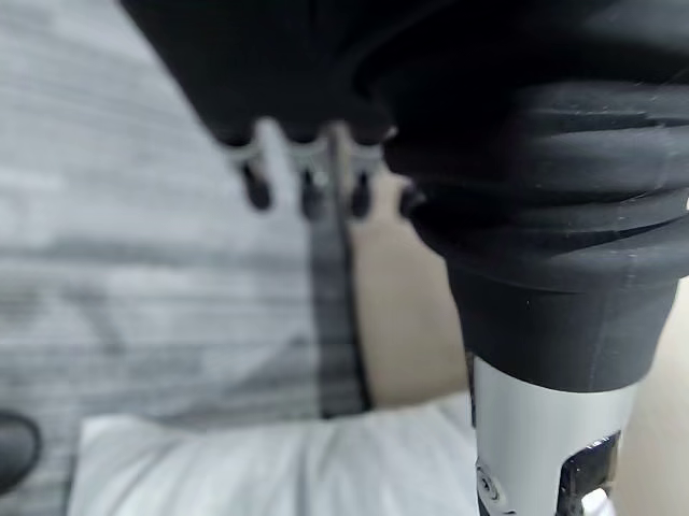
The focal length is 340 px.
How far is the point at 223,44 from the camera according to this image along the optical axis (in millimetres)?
64

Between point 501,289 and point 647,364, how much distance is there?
0.132ft

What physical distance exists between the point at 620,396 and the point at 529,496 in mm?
39

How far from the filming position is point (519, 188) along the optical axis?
54mm

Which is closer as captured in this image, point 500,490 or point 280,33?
point 280,33

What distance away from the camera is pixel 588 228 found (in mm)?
55

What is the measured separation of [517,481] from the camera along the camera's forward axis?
9.4 cm

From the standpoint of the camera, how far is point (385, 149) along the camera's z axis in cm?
7.0

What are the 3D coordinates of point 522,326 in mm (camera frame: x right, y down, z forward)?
(36, 10, 72)

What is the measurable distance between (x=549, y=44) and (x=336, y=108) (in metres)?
0.05

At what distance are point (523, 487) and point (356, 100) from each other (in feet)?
0.36

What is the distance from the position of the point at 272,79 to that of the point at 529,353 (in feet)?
0.27

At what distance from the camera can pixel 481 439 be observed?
0.10m

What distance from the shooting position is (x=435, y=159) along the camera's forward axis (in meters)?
0.06

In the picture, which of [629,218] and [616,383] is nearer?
[629,218]

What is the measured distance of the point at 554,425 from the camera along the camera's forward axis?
81mm

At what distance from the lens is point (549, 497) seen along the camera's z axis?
91 mm

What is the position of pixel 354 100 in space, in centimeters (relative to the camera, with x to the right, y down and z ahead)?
(0.1, -3.9, 7.5)

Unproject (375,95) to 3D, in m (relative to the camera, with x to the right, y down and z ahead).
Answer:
(0.004, -0.034, 0.063)

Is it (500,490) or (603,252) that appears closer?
(603,252)

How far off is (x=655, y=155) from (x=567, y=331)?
1.35 inches
